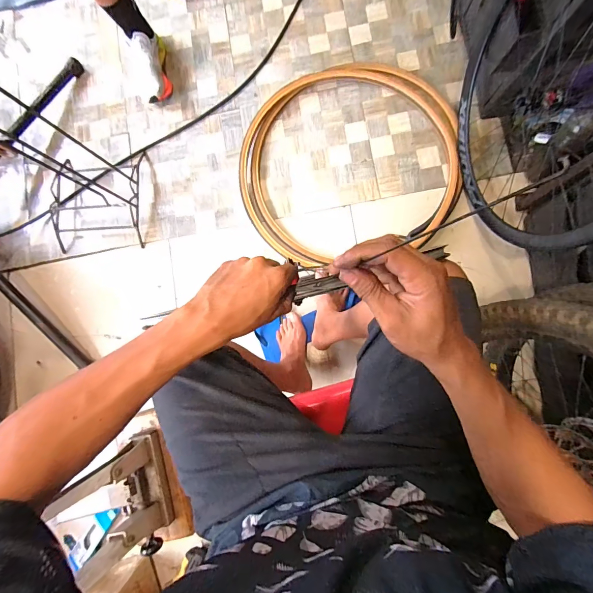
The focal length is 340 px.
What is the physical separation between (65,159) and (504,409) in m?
1.429

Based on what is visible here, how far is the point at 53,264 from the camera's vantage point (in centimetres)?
116.9

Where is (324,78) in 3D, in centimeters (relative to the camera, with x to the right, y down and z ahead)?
(9.2, -71.4, 110.1)

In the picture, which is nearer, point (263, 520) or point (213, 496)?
point (263, 520)

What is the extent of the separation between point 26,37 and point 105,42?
3.821ft

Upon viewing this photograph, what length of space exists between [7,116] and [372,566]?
1.718 meters

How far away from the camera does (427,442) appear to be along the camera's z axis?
18.36 inches

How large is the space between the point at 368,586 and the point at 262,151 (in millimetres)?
1093

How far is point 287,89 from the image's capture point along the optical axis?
110.5 centimetres

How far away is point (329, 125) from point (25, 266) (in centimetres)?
113.6

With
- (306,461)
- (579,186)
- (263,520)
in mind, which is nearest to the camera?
(263,520)

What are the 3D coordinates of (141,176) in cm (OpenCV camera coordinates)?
(-51.0, -39.4, 110.7)

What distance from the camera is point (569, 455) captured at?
0.663 m

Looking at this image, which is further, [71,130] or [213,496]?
[71,130]

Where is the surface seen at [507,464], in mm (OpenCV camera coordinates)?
(199, 159, 318)

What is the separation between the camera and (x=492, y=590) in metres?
0.271

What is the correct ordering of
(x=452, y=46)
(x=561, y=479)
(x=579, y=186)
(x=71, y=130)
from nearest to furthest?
(x=561, y=479) → (x=579, y=186) → (x=452, y=46) → (x=71, y=130)

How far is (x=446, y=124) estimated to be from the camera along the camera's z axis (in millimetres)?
1032

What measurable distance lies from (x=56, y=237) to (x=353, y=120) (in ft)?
3.473

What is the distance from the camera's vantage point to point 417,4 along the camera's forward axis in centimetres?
109.2

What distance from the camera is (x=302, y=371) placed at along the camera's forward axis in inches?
36.04

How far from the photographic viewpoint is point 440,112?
3.413ft

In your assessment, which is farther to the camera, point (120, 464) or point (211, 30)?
point (211, 30)
